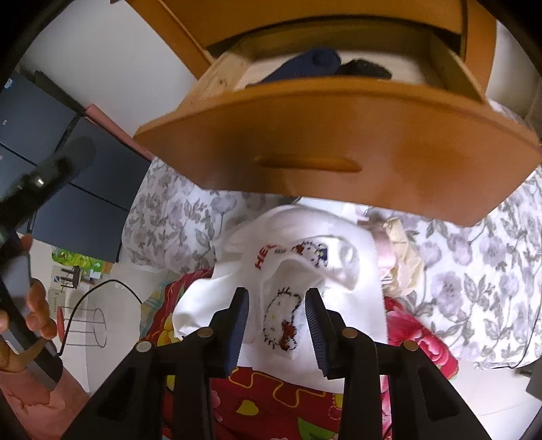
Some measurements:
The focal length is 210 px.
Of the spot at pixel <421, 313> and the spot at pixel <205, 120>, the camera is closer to the spot at pixel <205, 120>.
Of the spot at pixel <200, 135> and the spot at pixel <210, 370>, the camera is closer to the spot at pixel <210, 370>.
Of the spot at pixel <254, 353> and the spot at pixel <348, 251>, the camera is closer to the spot at pixel <254, 353>.
